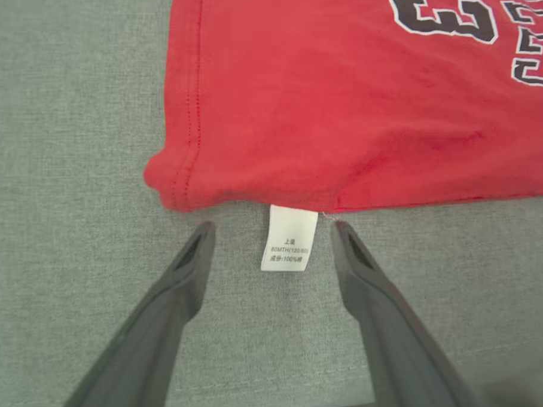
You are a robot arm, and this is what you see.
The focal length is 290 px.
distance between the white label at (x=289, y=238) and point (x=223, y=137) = 6.1 cm
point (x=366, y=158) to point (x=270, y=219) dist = 5.9 cm
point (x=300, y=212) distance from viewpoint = 15.0 cm
